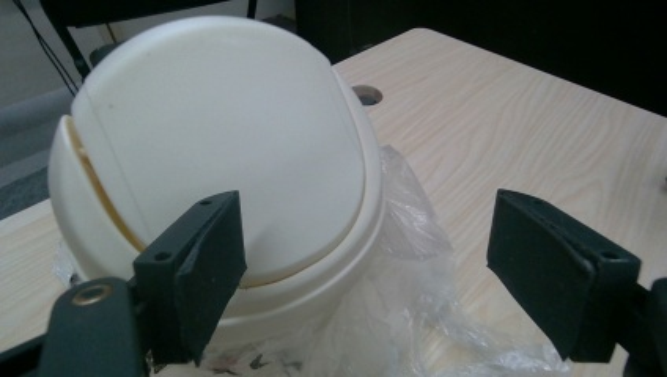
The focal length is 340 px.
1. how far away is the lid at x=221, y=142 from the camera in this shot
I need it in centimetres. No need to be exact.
Its depth is about 12 cm.
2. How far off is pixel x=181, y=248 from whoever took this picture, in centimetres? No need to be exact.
Close to 7 cm.
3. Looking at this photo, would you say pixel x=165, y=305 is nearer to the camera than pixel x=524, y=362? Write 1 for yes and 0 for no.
1
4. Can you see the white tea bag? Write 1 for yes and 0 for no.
0
